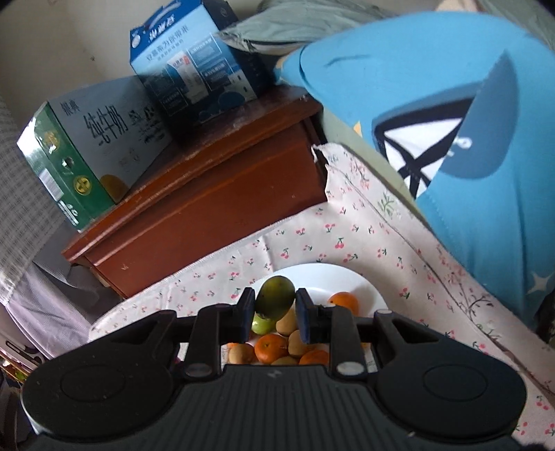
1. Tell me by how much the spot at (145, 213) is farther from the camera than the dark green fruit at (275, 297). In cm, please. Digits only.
21.9
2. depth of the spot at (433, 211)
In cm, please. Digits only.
14.0
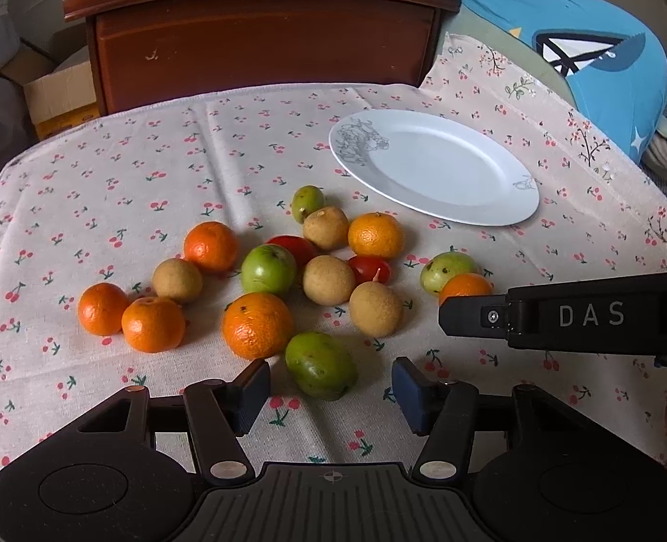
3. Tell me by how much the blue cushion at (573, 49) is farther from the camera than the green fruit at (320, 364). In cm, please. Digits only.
10.9
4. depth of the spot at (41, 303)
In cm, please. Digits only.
16.9
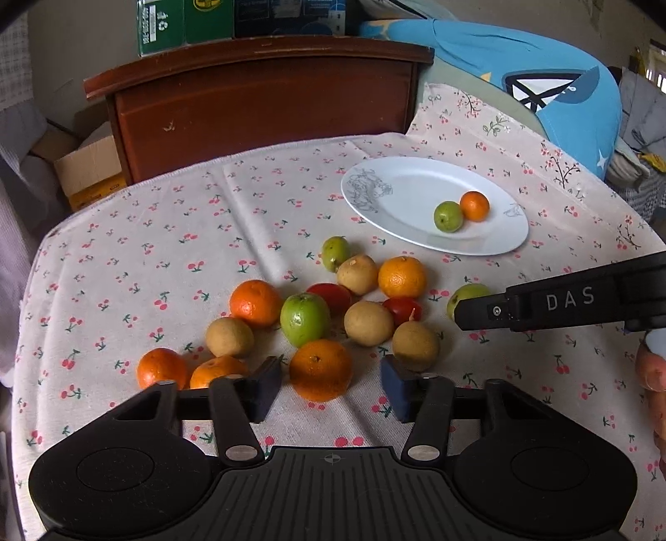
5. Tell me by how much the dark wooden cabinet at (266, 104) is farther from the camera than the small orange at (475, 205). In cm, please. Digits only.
7.4
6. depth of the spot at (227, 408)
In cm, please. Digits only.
7.9
